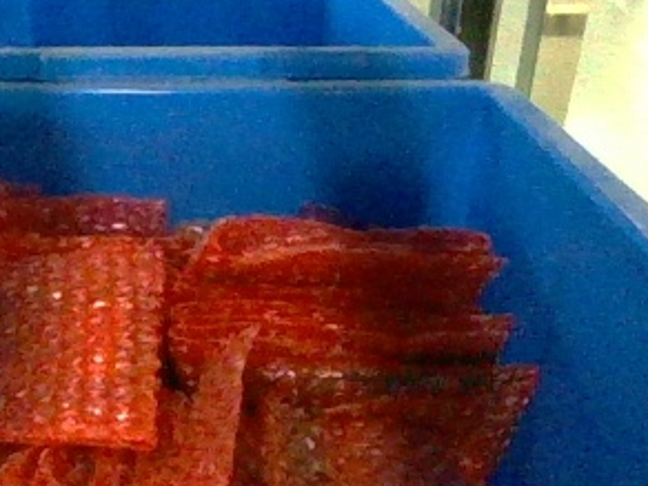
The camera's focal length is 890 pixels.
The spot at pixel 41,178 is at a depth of 18 inches.
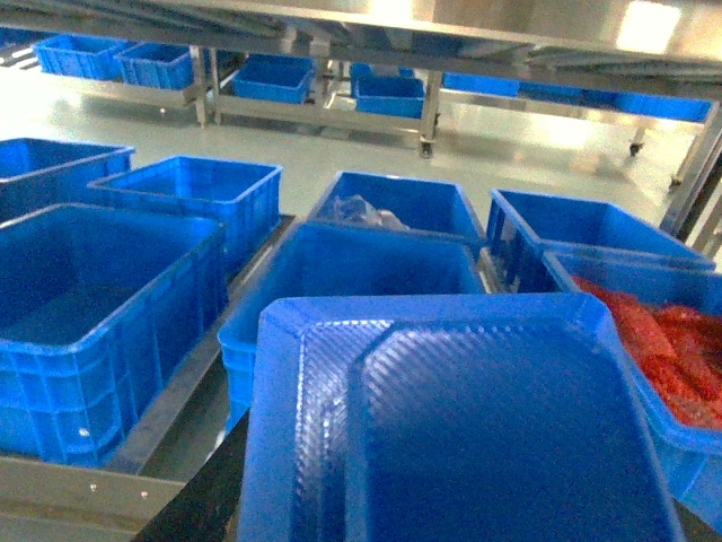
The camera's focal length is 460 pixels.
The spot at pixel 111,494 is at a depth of 19 inches.
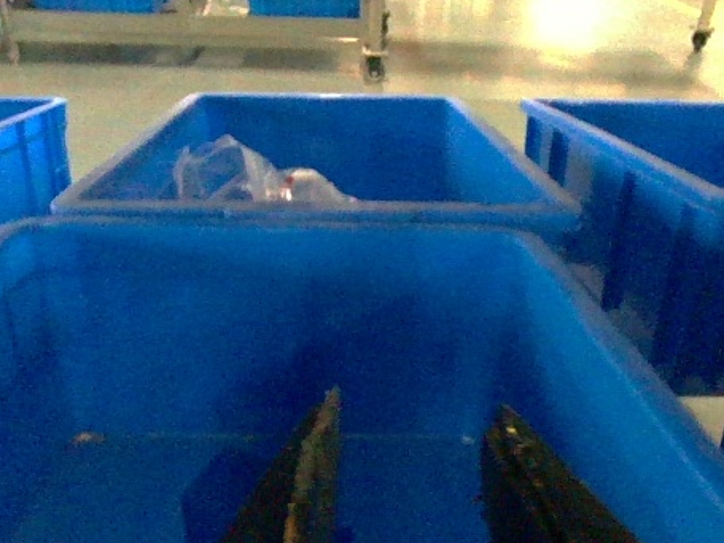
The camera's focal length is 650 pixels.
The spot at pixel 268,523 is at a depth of 3 inches.
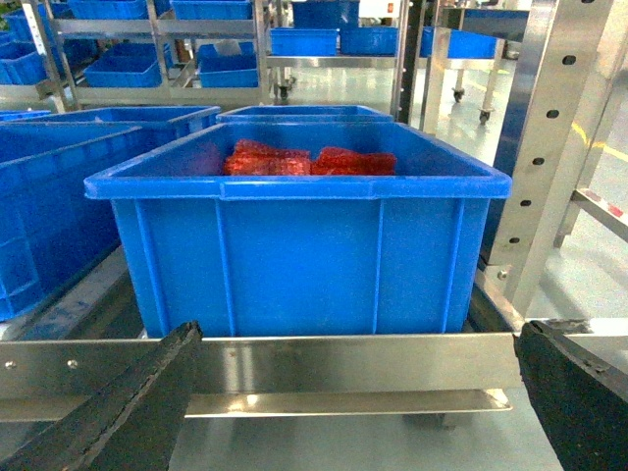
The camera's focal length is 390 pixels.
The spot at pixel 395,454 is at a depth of 25 inches.
